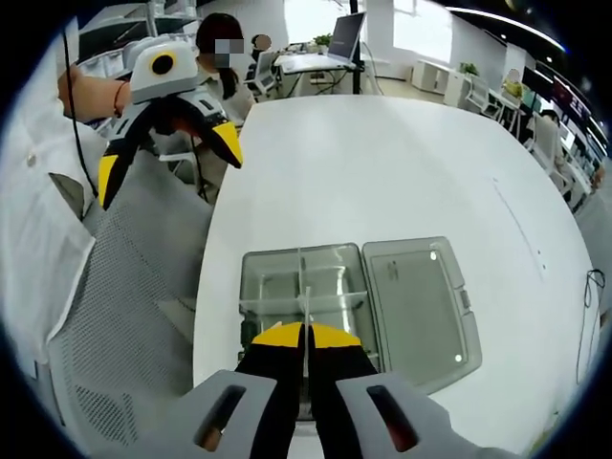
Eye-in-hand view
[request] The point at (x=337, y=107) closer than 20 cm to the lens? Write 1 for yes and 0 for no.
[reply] 0
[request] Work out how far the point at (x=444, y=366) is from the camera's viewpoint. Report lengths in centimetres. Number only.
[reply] 13.2
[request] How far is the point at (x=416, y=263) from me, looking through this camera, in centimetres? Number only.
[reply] 19.9
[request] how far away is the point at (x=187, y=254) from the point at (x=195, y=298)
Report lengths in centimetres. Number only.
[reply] 6.3
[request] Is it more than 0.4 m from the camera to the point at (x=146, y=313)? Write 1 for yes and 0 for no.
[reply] 0
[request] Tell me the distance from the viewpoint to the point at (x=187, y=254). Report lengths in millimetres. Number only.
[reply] 253
